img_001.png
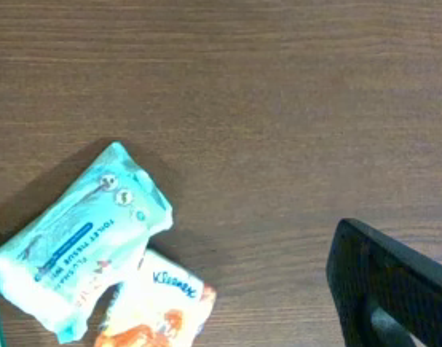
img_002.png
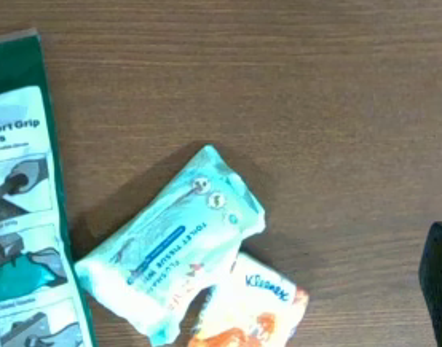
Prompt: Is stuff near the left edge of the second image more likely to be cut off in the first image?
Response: yes

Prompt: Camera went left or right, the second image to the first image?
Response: right

